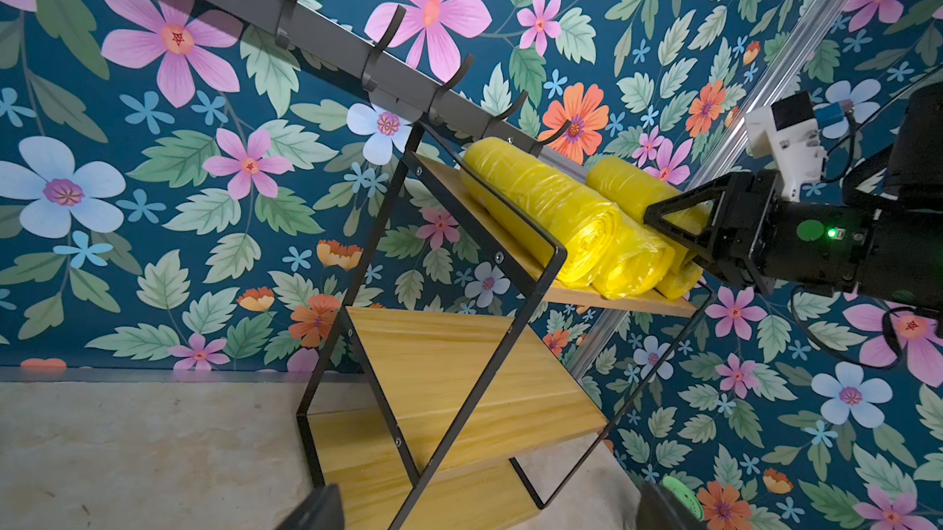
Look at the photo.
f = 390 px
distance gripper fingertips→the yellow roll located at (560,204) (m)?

0.191

